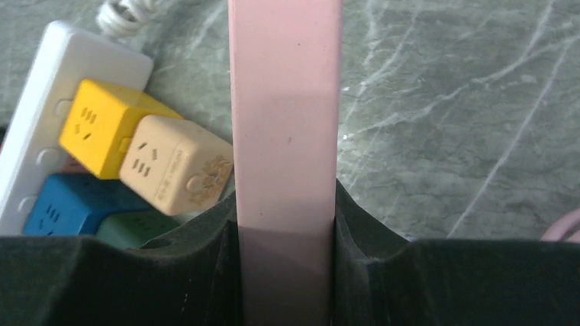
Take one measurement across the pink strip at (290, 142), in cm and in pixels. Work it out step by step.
True span: about 2.7 cm
Opposite edges: (233, 142), (336, 142)
Apparent span = 336 - 233 = 103 px
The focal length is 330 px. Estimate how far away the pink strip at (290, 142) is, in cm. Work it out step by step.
Distance from the camera = focal length * true span / apparent span = 330 * 2.7 / 103 = 8.7 cm
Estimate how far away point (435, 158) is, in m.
0.232
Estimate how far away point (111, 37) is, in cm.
27.2
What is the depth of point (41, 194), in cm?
26.2
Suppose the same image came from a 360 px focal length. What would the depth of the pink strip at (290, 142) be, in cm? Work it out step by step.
Distance from the camera = focal length * true span / apparent span = 360 * 2.7 / 103 = 9.4 cm
